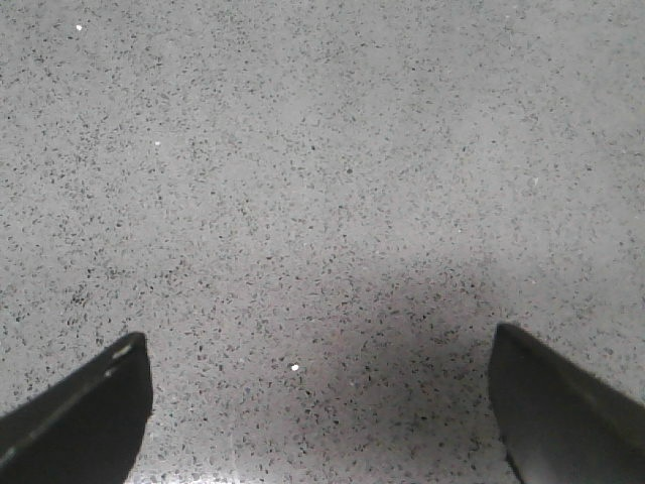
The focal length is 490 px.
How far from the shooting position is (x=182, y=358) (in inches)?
10.30

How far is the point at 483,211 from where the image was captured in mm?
298

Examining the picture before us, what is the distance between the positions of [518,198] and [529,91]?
0.260 ft

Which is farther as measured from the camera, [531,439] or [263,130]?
[263,130]

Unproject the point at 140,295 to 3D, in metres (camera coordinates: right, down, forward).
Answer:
(-0.098, 0.036, 0.272)

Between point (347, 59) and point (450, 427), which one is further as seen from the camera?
point (347, 59)

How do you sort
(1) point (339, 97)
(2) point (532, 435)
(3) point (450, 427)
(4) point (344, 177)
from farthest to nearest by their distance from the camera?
(1) point (339, 97) → (4) point (344, 177) → (3) point (450, 427) → (2) point (532, 435)

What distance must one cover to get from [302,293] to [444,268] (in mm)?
83

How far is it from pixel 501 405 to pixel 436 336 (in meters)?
0.16

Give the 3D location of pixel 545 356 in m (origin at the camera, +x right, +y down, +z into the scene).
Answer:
(0.044, 0.024, 0.097)

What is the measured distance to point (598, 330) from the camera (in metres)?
0.28

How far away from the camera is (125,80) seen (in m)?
0.32

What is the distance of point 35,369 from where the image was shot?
0.845ft

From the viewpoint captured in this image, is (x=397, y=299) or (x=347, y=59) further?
(x=347, y=59)

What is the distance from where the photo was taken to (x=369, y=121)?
0.32 meters

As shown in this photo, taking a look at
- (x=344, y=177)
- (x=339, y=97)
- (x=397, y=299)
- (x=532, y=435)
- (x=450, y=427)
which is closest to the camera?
(x=532, y=435)

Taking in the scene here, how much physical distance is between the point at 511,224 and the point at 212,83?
8.13 inches

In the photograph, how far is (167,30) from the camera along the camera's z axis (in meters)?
0.34

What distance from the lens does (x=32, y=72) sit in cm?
32.0

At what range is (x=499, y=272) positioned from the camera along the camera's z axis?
0.28 m

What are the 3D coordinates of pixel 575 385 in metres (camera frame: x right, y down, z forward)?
(0.044, 0.027, 0.087)

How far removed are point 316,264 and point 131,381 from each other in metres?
0.18

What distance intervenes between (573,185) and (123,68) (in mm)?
293
